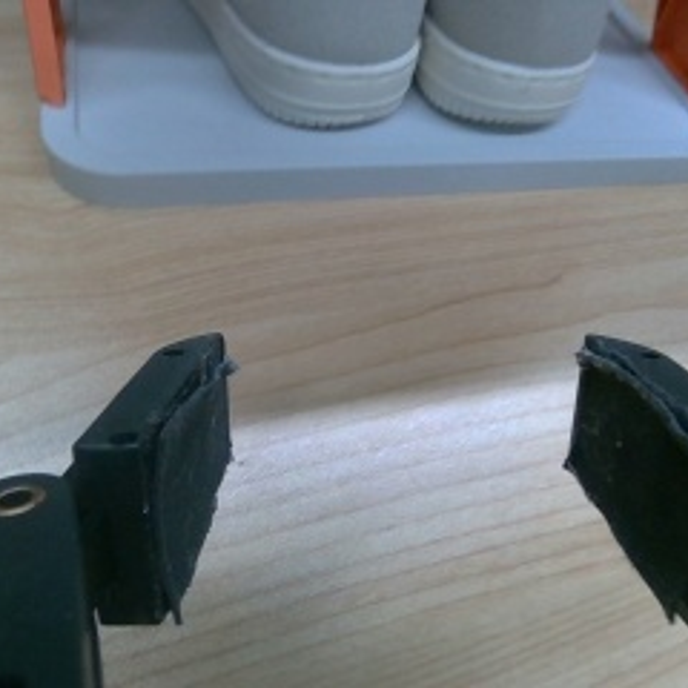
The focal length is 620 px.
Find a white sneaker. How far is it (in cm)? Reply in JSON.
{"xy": [319, 55], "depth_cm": 17.8}
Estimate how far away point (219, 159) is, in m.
0.180
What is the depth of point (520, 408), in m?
0.163
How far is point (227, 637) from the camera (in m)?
0.122
